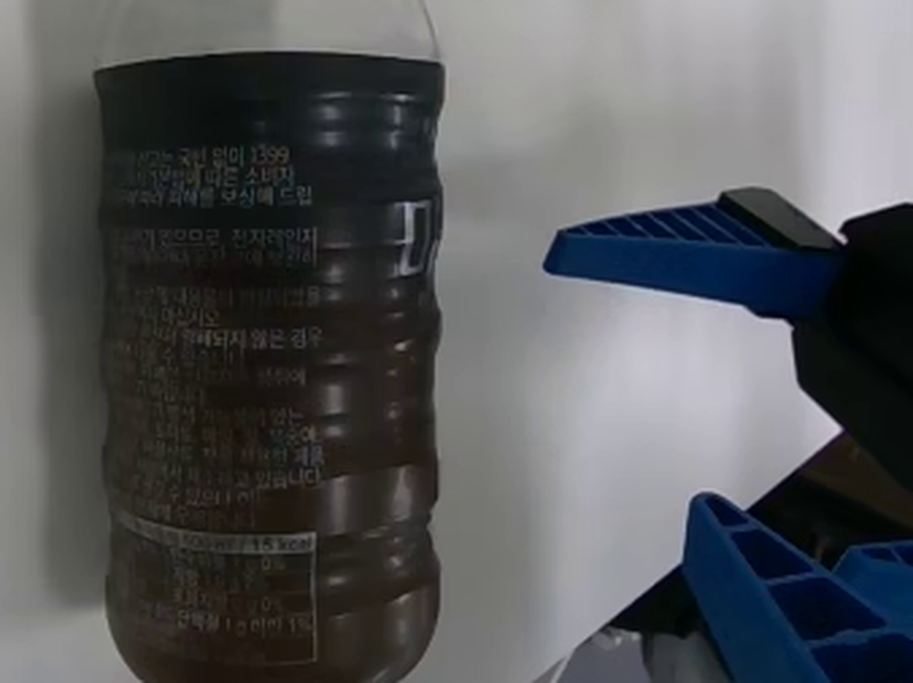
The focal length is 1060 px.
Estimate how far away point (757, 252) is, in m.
0.29
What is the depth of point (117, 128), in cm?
19.7
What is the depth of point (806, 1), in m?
0.53
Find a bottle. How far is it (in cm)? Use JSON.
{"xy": [274, 209], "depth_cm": 18.2}
